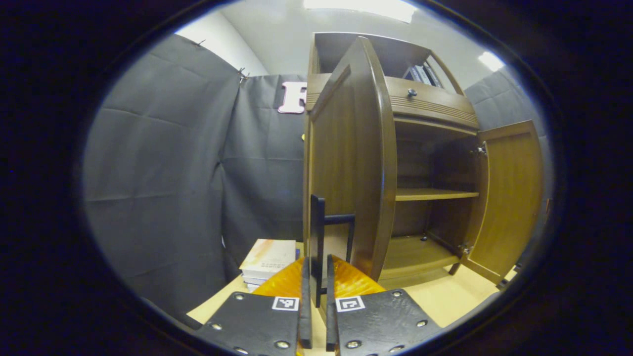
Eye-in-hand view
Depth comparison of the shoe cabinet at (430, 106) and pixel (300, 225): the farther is pixel (300, 225).
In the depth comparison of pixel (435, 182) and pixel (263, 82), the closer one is pixel (435, 182).
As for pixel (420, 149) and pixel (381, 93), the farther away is pixel (420, 149).
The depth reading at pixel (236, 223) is thirty-eight inches.
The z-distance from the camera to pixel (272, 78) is forty-two inches.
